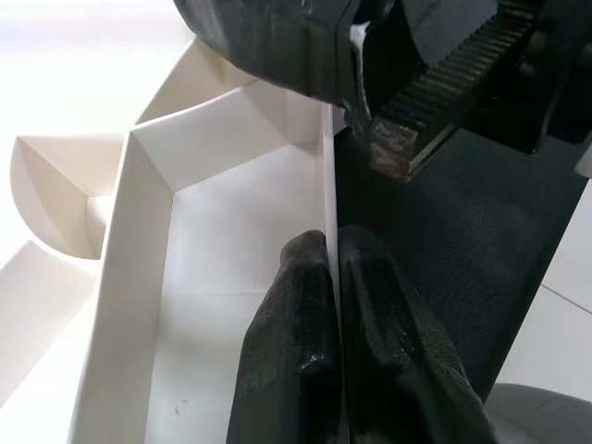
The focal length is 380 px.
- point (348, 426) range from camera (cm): 6.6
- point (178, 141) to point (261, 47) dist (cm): 7.3
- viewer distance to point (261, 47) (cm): 7.0
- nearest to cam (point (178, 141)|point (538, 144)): point (538, 144)
